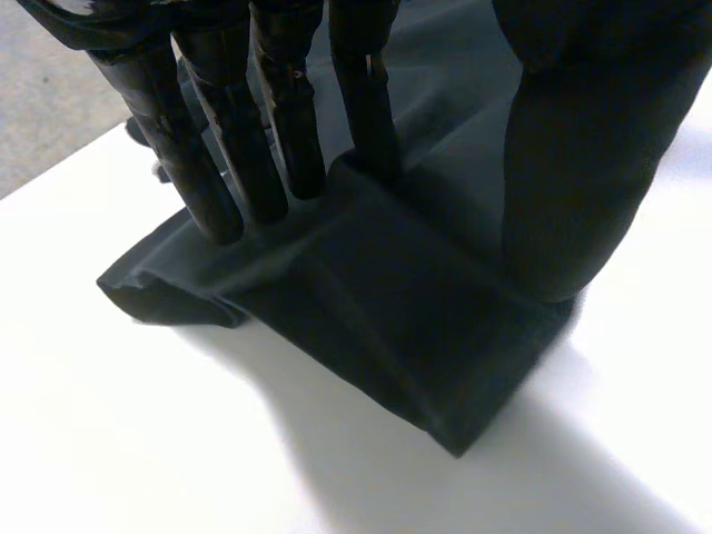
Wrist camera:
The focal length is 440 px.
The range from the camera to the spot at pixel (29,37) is 61 centimeters.
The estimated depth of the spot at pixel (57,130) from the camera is 67 centimeters.
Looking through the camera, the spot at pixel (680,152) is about 38 centimeters away.
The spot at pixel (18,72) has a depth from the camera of 62 centimeters.
